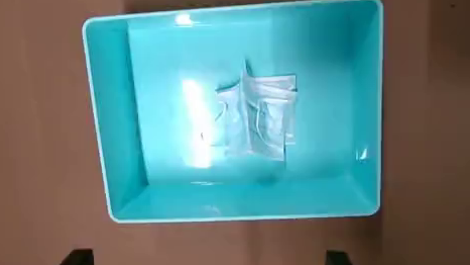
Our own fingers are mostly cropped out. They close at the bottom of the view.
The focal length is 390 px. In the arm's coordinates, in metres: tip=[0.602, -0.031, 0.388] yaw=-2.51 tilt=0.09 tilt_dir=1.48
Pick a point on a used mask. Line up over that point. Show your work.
Used mask: pixel (258, 118)
Going straight down, the gripper lands at: (247, 112)
Error right in the picture ≈ 0.015 m
Error up in the picture ≈ -0.008 m
Picture right, in the arm's axes = (cos(yaw), sin(yaw)) = (cos(-2.51), sin(-2.51)) = (-0.807, -0.590)
Picture up, in the arm's axes = (-sin(yaw), cos(yaw)) = (0.590, -0.807)
Move = error right × picture right + error up × picture up = 0.015 × (-0.807, -0.590) + (-0.008) × (0.590, -0.807) = (-0.017, -0.002) m
Target = tip + move = (0.602, -0.031) + (-0.017, -0.002) = (0.585, -0.033) m
Distance to move = √((-0.017)² + (-0.002)²) = 0.017 m
Lined up before the move (within 0.02 m)? 0.017 < 0.02, so yes
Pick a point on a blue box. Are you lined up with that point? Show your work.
Blue box: pixel (114, 118)
Going straight down, the gripper lands at: (247, 112)
Error right in the picture ≈ -0.163 m
Error up in the picture ≈ 0.002 m
Picture right, in the arm's axes = (cos(yaw), sin(yaw)) = (cos(-2.51), sin(-2.51)) = (-0.807, -0.590)
Picture up, in the arm's axes = (-sin(yaw), cos(yaw)) = (0.590, -0.807)
Move = error right × picture right + error up × picture up = -0.163 × (-0.807, -0.590) + 0.002 × (0.590, -0.807) = (0.133, 0.095) m
Target = tip + move = (0.602, -0.031) + (0.133, 0.095) = (0.735, 0.064) m
Distance to move = √(0.133² + 0.095²) = 0.163 m
Lined up (within 0.02 m)? 0.163 ≥ 0.02, so no
